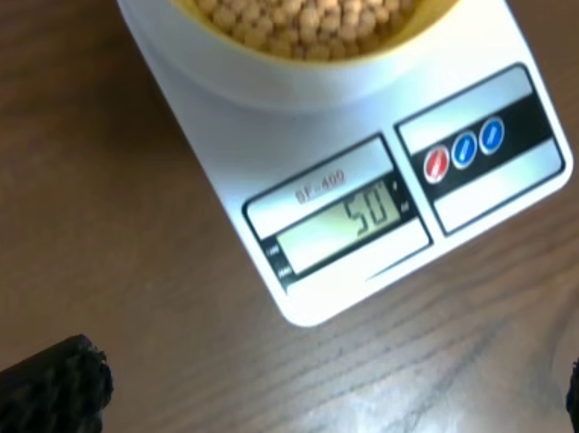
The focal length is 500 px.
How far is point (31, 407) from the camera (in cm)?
7.5
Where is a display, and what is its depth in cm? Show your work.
Position in the image: (363, 213)
Endpoints: (284, 255), (392, 199)
Span in the image = √((392 − 284)² + (255 − 199)²) = 122 px
Real span ≈ 5.2 cm
Depth = focal length × real span ÷ span in the image = 500 × 5.2 ÷ 122 = 21.3 cm
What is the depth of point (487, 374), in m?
0.238
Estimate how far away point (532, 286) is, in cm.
24.2
